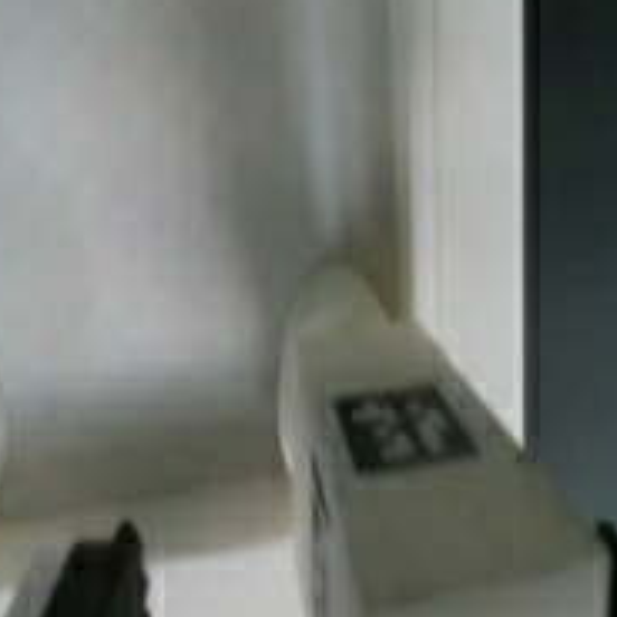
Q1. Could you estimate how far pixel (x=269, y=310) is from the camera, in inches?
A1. 6.2 in.

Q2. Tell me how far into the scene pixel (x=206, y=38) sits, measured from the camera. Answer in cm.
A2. 14.8 cm.

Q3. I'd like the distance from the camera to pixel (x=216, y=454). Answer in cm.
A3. 16.5 cm.

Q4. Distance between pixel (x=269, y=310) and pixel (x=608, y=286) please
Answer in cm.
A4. 10.5 cm.

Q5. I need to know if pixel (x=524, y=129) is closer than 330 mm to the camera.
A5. Yes.

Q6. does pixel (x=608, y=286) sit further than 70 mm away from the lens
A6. Yes.

